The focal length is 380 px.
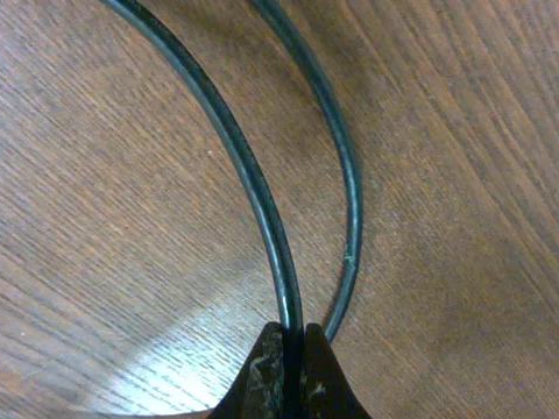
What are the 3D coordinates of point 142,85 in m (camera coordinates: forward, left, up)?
(0.120, 0.043, 0.039)

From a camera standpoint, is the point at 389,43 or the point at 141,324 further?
the point at 141,324

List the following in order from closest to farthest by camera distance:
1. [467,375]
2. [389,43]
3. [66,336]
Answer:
[389,43], [66,336], [467,375]

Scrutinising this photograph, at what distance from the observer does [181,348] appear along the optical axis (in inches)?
5.86

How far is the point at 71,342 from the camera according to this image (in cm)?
14.5

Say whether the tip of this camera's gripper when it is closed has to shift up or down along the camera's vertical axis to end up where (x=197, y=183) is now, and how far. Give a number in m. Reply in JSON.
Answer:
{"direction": "up", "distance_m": 0.043}

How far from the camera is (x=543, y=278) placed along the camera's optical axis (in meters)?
0.152

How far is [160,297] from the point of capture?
0.142 meters

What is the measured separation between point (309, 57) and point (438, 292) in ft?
0.340

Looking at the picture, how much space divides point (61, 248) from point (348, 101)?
0.363 ft

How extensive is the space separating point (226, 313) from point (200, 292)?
0.013 metres

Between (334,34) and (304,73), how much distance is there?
1.6cm

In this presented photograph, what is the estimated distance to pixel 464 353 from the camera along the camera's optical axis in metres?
0.160

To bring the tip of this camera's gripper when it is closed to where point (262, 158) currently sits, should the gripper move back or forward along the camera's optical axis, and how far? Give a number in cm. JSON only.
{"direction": "forward", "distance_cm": 3.5}

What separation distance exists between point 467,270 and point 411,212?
37mm

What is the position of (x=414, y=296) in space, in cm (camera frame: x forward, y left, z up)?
(15.0, -5.5, -3.5)

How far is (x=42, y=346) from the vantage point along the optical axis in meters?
0.144

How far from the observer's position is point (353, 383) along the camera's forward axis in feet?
0.526

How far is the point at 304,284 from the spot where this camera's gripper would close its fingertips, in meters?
0.050

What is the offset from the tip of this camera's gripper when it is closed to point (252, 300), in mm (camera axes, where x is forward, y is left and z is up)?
(50, 15, -1)

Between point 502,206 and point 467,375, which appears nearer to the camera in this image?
point 502,206

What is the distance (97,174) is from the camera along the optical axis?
0.127 m

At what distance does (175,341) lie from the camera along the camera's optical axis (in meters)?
0.148

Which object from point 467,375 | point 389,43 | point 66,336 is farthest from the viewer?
point 467,375

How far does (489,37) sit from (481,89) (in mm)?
17

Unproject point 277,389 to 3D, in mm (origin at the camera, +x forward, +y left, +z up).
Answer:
(65, 0, -31)
